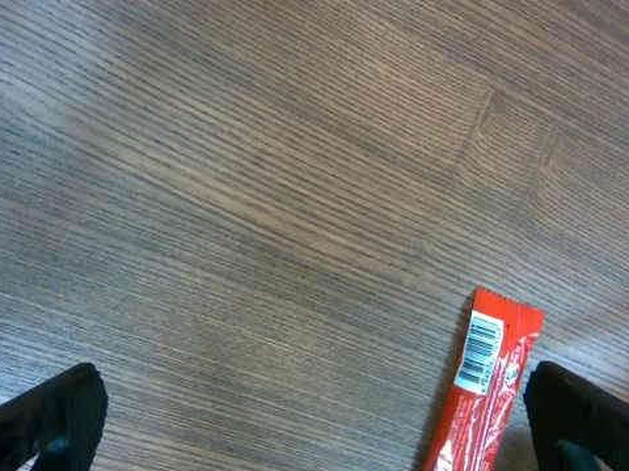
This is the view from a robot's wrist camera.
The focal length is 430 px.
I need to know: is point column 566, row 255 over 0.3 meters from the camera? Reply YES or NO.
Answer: NO
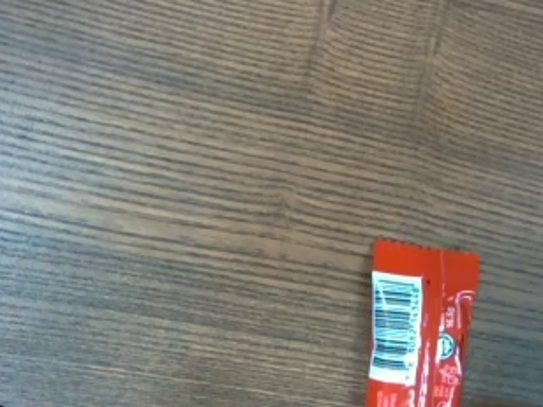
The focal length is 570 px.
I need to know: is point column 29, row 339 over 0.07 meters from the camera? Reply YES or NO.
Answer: YES
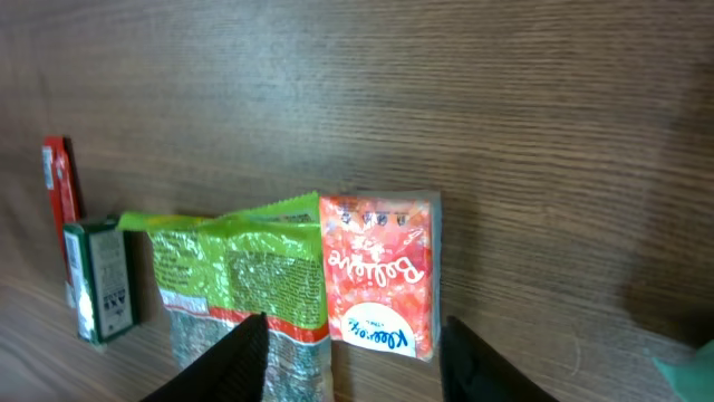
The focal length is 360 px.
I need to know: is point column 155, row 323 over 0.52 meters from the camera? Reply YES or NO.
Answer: NO
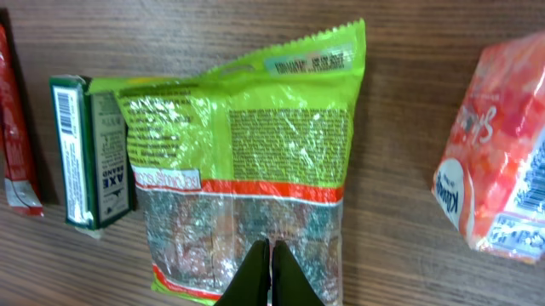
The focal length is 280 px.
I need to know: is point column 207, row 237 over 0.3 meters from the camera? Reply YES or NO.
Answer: NO
